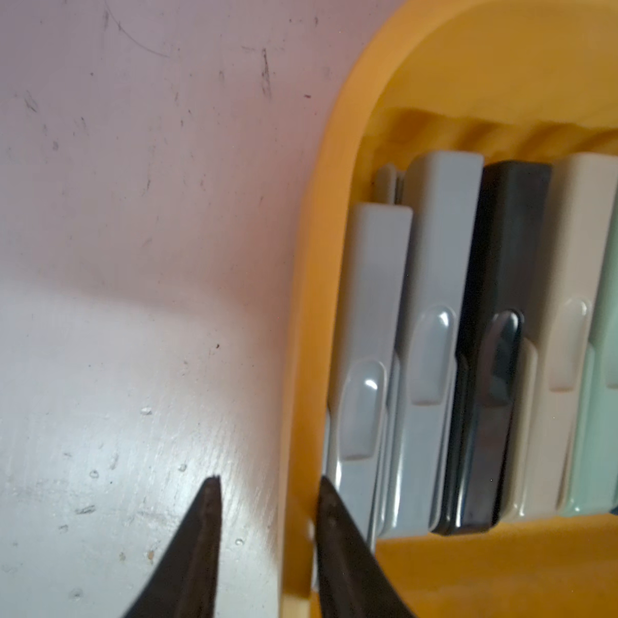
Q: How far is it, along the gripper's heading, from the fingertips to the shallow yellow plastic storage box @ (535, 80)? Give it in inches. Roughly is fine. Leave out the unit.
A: 2
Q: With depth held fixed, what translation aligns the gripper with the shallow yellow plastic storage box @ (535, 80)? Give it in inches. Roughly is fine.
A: right: 3 and up: 4
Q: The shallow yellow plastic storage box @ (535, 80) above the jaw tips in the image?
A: yes
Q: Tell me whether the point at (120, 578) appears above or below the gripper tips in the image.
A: below
